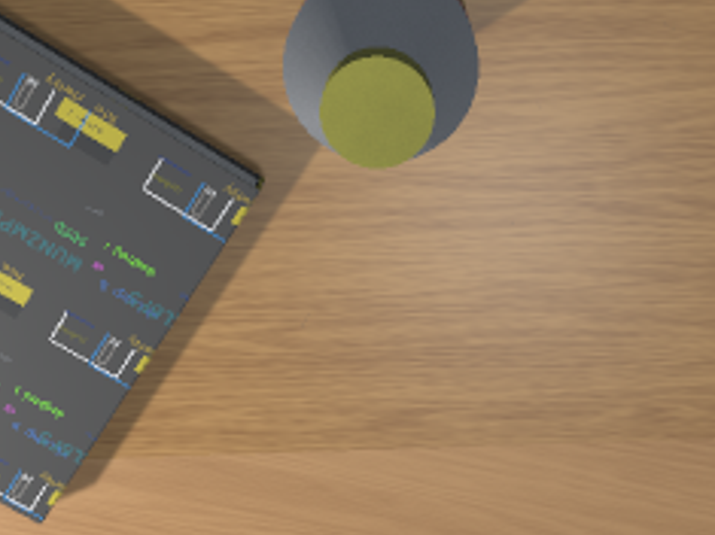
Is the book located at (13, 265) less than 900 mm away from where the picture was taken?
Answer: Yes
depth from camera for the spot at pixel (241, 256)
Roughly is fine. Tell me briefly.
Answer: It's about 504 mm away.
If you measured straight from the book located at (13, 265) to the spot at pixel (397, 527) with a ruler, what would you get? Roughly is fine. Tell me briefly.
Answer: It's about 217 mm.
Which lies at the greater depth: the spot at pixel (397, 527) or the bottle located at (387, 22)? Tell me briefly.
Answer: I think the spot at pixel (397, 527).
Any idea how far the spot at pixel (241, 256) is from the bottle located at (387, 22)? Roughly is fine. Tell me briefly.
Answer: About 205 mm apart.
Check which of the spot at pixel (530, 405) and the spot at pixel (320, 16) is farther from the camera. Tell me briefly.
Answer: The more distant is the spot at pixel (530, 405).
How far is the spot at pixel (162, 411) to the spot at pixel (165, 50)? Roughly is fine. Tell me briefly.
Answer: Somewhere around 169 mm.
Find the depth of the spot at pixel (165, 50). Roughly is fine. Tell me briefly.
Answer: The spot at pixel (165, 50) sits about 470 mm away.
